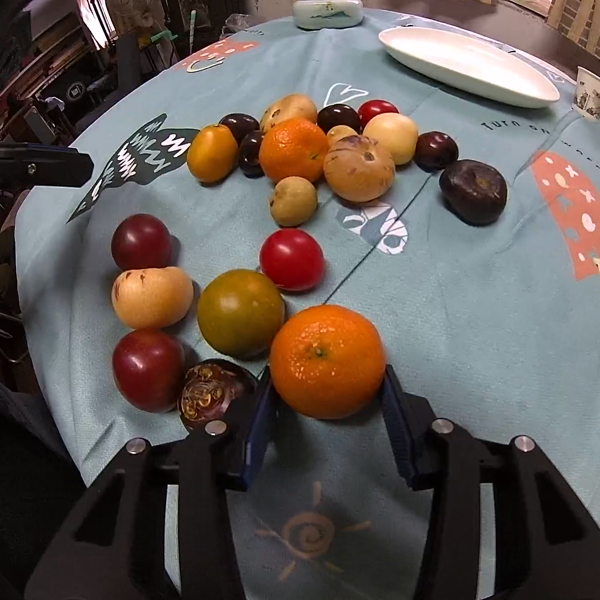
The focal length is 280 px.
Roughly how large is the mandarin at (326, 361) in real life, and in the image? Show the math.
Actual size ≈ 4.4 cm
Edge pixels: (269, 361), (385, 361)
Apparent size = 385 - 269 = 116 px
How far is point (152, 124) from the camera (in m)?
0.230
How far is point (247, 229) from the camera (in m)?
0.161
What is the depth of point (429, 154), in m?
0.164
